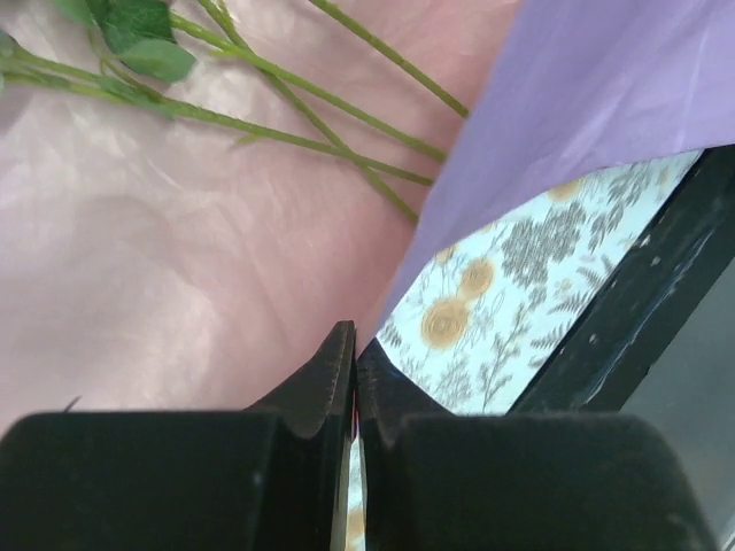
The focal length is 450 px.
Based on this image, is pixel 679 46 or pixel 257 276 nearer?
pixel 257 276

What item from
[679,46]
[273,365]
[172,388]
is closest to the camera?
[172,388]

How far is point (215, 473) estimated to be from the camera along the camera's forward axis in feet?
0.101

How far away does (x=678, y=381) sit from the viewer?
477 millimetres

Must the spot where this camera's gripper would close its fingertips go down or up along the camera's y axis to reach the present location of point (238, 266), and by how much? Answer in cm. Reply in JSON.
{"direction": "up", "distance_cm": 2.6}

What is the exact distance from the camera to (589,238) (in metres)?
0.367

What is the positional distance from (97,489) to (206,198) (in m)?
0.235

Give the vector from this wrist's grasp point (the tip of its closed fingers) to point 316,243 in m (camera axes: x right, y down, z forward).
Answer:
(-0.025, -0.040, 0.130)

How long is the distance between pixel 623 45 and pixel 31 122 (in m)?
0.362

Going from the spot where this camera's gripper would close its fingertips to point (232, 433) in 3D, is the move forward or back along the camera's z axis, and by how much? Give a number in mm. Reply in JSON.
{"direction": "back", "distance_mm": 117}

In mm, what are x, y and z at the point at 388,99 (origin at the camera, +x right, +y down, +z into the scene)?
(18, -109, 270)

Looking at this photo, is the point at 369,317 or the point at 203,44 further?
the point at 369,317

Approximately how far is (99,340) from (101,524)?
0.828 feet

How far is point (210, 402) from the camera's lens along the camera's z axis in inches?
11.08

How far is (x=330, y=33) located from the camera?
0.248 meters

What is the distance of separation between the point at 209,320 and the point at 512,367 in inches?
9.71

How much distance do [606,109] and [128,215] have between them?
327 mm

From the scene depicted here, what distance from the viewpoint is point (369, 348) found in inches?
4.61

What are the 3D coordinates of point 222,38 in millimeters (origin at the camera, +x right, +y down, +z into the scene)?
(-70, -123, 228)

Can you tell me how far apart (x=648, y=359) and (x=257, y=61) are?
44.5 centimetres

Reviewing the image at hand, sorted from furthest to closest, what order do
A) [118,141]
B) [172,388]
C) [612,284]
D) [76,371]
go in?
[612,284] > [172,388] > [76,371] > [118,141]

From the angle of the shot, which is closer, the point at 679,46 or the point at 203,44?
the point at 203,44

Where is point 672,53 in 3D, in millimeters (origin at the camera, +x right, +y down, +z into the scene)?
(228, -165, 324)

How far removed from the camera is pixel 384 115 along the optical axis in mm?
272

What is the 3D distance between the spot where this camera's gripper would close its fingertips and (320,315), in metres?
0.146

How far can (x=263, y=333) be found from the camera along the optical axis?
0.926 feet

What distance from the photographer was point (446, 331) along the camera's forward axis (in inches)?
13.22
